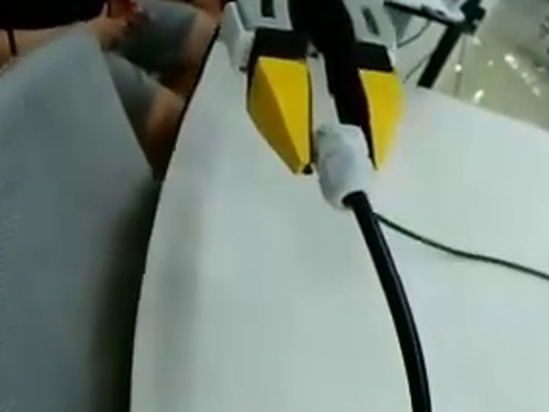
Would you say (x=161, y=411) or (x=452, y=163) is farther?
(x=452, y=163)

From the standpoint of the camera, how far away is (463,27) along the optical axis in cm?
65.1

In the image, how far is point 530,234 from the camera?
45.8 cm

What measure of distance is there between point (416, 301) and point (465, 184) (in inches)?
8.69

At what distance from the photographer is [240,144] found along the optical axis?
451 mm

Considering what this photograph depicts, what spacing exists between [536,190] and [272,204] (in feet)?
1.38

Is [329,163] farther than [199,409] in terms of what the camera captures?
No

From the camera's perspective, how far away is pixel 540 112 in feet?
8.75

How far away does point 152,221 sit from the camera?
39.7 centimetres

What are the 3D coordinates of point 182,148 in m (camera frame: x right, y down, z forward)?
(-0.101, -0.061, 0.430)

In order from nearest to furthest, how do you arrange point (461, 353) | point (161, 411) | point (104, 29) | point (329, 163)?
point (329, 163), point (161, 411), point (461, 353), point (104, 29)

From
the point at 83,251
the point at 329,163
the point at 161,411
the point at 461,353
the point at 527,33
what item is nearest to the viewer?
the point at 329,163

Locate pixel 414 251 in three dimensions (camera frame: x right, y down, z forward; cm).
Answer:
(14.2, 4.7, 39.7)

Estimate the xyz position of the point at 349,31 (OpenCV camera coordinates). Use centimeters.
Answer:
(3.2, -8.6, 18.5)

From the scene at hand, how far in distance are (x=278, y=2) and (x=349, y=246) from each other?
25.8cm

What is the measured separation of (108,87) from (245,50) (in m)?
0.21

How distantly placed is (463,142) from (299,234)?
13.44 inches

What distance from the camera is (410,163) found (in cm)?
49.6

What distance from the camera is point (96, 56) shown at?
0.31 m

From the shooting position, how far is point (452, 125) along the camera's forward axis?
0.59 meters

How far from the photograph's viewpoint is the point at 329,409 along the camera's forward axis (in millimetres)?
275

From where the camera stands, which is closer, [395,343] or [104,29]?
[395,343]

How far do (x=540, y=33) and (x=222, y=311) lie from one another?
15.719ft
